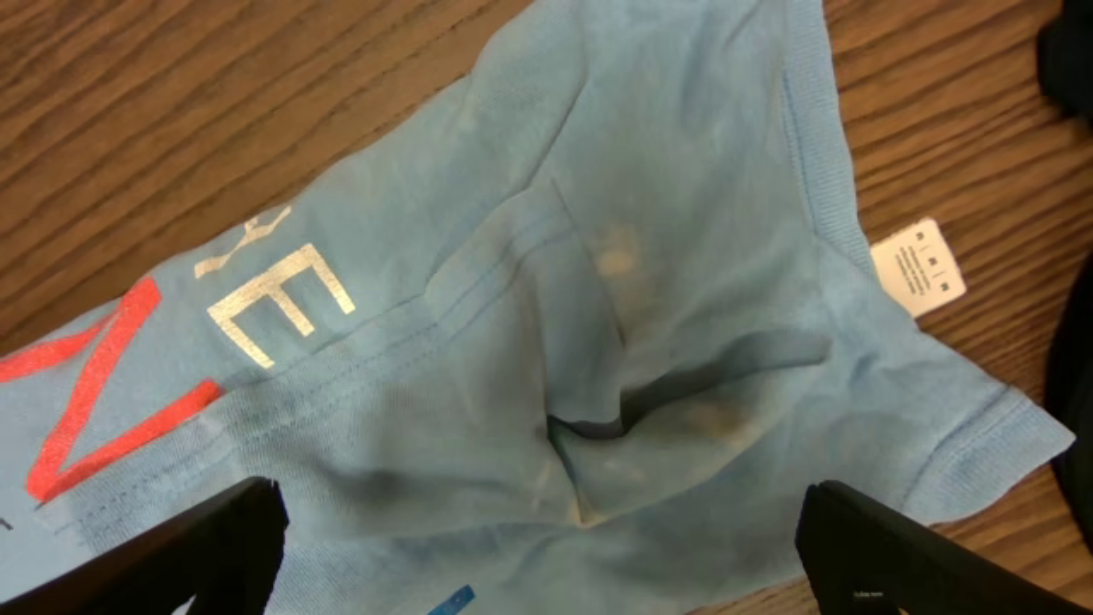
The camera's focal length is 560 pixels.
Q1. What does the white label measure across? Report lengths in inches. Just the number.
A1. 0.9

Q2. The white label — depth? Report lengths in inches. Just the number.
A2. 6.7

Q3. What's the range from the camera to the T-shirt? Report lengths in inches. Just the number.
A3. 6.2

